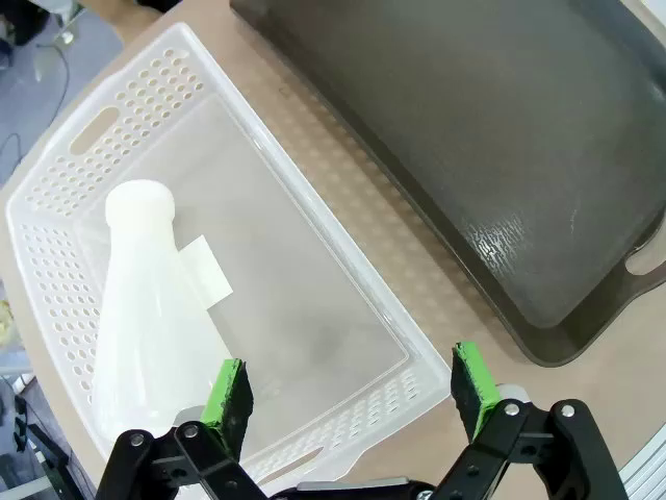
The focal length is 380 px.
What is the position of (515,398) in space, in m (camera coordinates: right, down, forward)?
(0.056, 0.043, 0.099)

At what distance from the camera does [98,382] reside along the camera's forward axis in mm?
195

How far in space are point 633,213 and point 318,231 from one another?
241mm

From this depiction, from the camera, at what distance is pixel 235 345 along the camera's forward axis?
259 millimetres

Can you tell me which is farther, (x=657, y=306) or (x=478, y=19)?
(x=478, y=19)

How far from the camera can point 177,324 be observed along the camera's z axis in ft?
0.65

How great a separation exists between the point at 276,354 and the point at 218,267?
75 millimetres

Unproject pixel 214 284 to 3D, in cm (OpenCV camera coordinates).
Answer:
(-8.5, 2.2, 26.4)

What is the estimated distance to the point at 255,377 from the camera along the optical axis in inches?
10.01

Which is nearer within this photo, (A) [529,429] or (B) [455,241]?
(A) [529,429]

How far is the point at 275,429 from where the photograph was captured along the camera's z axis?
251 millimetres

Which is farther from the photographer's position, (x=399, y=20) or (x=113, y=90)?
(x=399, y=20)

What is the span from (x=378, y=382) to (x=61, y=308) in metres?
0.24

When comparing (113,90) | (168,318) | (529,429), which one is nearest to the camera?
(529,429)

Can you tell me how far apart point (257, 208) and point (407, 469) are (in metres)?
0.21

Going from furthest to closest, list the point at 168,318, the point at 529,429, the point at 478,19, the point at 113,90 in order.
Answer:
the point at 478,19 → the point at 113,90 → the point at 168,318 → the point at 529,429

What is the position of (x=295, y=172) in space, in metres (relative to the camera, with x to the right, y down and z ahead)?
(-0.019, -0.042, 0.187)

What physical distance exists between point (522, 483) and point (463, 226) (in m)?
0.20

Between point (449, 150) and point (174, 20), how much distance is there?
0.30 m

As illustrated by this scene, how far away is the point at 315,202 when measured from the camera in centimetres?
18.3

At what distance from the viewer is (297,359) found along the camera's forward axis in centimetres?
25.0

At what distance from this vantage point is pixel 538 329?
0.23 m

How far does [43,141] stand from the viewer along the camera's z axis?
0.32 meters
